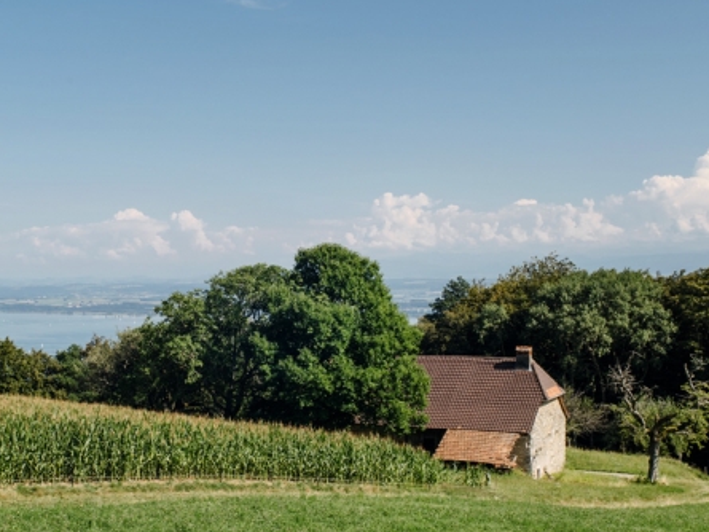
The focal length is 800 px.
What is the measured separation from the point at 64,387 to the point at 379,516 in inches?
1821

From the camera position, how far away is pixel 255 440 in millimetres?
34883

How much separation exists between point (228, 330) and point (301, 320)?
694cm

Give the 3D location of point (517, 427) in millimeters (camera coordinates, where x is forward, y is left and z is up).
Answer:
(44266, -8727, -8816)

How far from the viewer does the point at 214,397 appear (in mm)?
52421

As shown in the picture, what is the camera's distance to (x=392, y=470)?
3668 centimetres

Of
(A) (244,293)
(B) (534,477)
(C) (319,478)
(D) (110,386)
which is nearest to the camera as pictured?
(C) (319,478)

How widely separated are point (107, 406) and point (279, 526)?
65.9 feet

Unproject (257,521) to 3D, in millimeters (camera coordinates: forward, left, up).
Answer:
(22536, 2797, -7354)

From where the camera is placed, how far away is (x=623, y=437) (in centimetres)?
5794

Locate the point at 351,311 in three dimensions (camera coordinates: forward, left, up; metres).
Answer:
(47.87, 0.25, -2.74)

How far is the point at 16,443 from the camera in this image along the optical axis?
1105 inches

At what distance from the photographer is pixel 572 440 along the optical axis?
205ft

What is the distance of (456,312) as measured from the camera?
75721 mm

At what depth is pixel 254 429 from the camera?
37.3 metres

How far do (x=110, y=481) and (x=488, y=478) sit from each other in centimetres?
1737

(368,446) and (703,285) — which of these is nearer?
(368,446)

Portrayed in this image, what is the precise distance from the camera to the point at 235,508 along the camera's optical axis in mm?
24670

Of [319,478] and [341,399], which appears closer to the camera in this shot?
[319,478]

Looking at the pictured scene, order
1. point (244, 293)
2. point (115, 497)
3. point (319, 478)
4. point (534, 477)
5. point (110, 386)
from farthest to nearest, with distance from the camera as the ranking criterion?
point (110, 386), point (244, 293), point (534, 477), point (319, 478), point (115, 497)

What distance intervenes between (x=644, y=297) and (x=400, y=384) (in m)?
28.2

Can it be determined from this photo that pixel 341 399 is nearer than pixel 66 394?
Yes

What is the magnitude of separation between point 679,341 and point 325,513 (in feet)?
157
